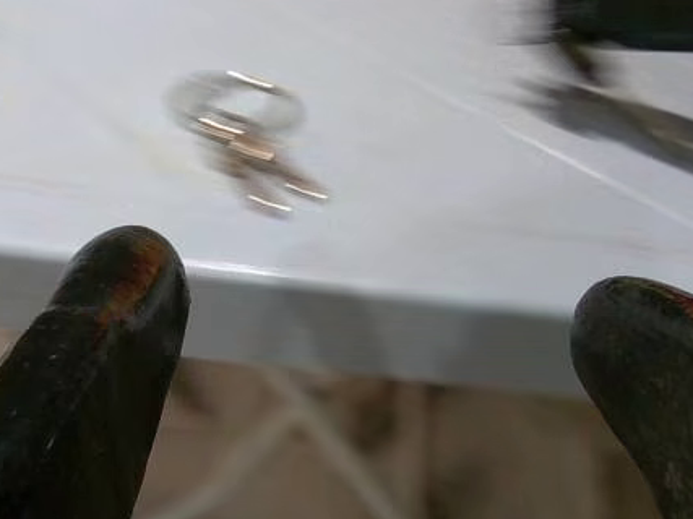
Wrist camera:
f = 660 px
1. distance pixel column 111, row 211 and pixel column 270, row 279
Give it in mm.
approximately 59 mm
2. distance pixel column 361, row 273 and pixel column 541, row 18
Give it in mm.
approximately 137 mm
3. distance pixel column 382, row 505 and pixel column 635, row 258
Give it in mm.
approximately 581 mm
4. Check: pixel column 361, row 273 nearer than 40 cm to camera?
yes
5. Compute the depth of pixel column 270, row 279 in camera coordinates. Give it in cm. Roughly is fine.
approximately 19 cm
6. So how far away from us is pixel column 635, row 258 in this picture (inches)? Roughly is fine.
approximately 8 in
